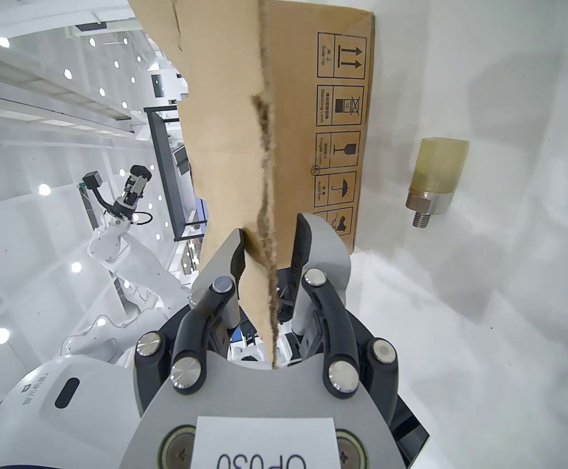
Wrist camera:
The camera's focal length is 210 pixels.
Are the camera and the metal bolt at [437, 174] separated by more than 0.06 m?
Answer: yes
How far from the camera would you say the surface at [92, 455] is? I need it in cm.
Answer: 33.5 cm
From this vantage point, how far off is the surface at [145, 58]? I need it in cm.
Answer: 495.9 cm
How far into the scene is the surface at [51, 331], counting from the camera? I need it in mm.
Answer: 3366 mm
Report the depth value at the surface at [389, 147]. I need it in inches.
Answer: 6.8 in
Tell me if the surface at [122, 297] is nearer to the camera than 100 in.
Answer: no
